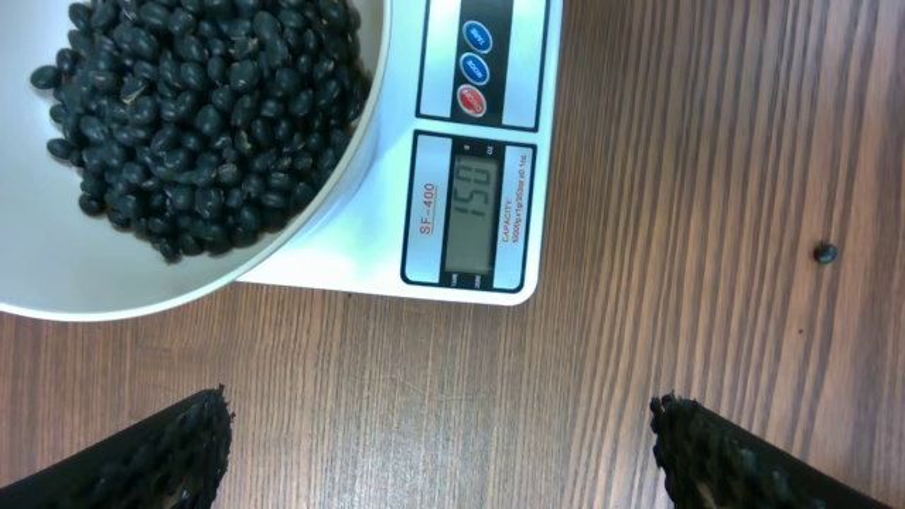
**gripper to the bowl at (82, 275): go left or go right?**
left

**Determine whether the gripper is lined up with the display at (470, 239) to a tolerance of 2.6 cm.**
Yes.

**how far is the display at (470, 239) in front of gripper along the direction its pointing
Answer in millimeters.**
116

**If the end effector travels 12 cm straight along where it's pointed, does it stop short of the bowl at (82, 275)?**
No.

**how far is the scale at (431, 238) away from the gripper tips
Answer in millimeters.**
116

